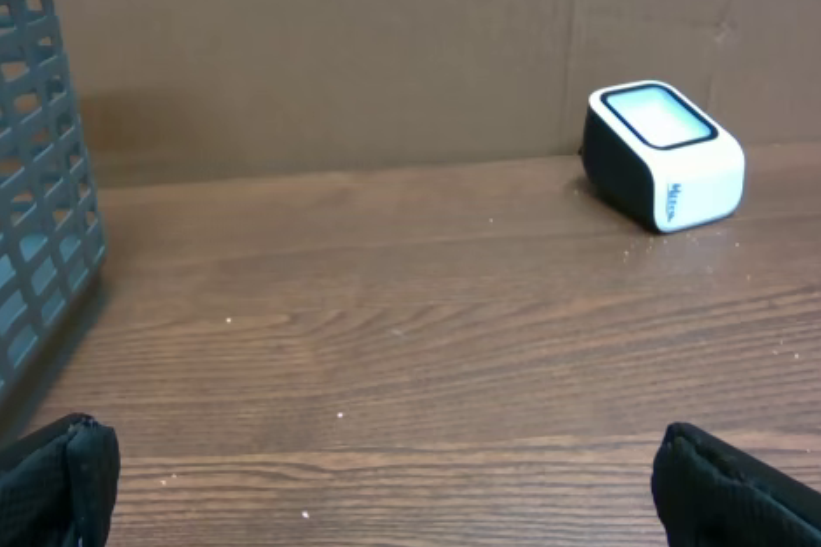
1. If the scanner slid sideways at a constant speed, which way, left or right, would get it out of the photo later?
left
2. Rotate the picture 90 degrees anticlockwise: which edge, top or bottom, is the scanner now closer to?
top
